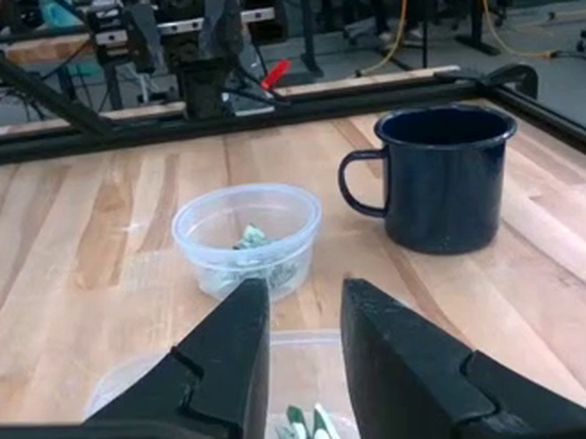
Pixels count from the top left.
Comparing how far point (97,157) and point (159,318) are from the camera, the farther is point (97,157).
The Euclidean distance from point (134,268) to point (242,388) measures 41.6 centimetres.
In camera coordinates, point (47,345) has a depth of 38.3 centimetres.
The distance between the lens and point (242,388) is 6.7 centimetres.
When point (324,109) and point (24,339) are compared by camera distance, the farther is point (324,109).
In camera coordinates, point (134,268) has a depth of 46.4 centimetres.
